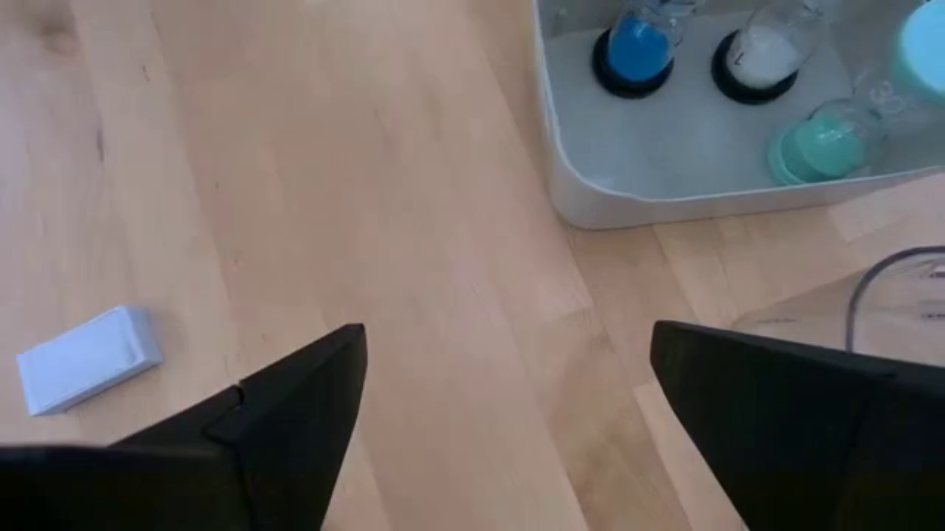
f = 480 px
> Report the distance the white block at (x=70, y=368) lies ahead of the fingertips along the gripper's heading. No need to be exact. Write numbers in words.
one hundred seventeen millimetres
> Does aligning the hand with the white block at (x=70, y=368) involve moving right? Return a boolean.
false
